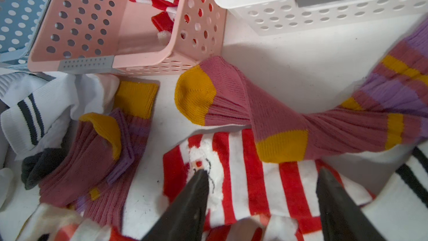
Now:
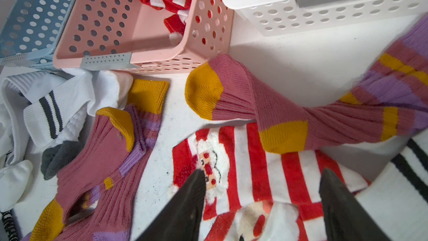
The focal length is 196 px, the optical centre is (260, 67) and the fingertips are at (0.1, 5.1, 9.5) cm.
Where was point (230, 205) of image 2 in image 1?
[225, 218]
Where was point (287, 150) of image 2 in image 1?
[286, 159]
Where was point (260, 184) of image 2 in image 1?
[256, 196]
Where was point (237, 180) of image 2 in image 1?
[232, 191]
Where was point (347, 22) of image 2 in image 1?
[349, 21]
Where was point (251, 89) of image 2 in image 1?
[246, 96]
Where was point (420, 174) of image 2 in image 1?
[426, 185]
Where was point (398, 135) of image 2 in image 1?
[403, 144]
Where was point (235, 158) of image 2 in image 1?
[229, 167]
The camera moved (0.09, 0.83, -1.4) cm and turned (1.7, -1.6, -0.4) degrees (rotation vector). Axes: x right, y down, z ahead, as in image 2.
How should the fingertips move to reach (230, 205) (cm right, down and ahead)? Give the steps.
In image 1: (225, 218)
Lens distortion: small
Corrected for the turn = (225, 218) rotated by (-1.7, 1.6, 0.4) degrees = (229, 227)
Shift in y = 227 - 205 = 22 px
Pixels from centre = 227 - 67 = 160 px
Depth = (focal length × move down - pixels from centre × move ahead) / shift = (196 × 0.83 - 160 × (-1.4)) / 22 = (162.68 - (-224)) / 22 = 386.68 / 22 = 17.6 cm
Right of the camera ≈ -2.7 cm
Down from the camera ≈ 11.6 cm
From the fingertips = (right, down, depth) - fingertips = (-2.7, 11.6, 17.6) - (0.1, 5.1, 9.5) = (-2.8, 6.5, 8.1) cm
Between the fingers? no
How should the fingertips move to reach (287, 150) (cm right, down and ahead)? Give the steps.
In image 1: (286, 159)
Lens distortion: small
Corrected for the turn = (286, 159) rotated by (-1.7, 1.6, 0.4) degrees = (291, 167)
Shift in y = 167 - 150 = 17 px
Pixels from centre = 167 - 67 = 100 px
Depth = (focal length × move down - pixels from centre × move ahead) / shift = (196 × 0.83 - 100 × (-1.4)) / 17 = (162.68 - (-140)) / 17 = 302.68 / 17 = 17.8 cm
Right of the camera ≈ 2.5 cm
Down from the camera ≈ 7.0 cm
From the fingertips = (right, down, depth) - fingertips = (2.5, 7.0, 17.8) - (0.1, 5.1, 9.5) = (2.4, 1.9, 8.3) cm
Between the fingers? no
